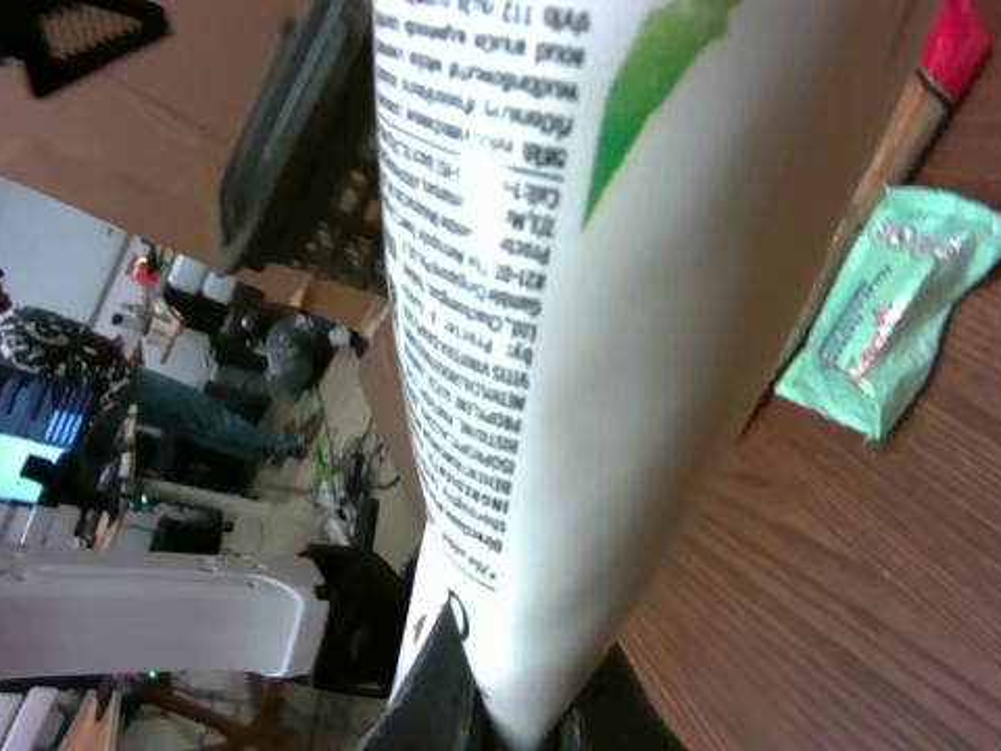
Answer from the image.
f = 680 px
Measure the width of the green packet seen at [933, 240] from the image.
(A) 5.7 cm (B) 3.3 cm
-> (A) 5.7 cm
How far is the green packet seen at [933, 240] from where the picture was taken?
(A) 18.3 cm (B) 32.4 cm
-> (B) 32.4 cm
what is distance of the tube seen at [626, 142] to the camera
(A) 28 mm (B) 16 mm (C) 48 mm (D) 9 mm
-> (C) 48 mm
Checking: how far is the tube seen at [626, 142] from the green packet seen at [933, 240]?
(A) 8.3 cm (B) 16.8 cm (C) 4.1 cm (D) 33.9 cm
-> (D) 33.9 cm
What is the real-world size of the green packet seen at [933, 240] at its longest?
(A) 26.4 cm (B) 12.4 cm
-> (B) 12.4 cm
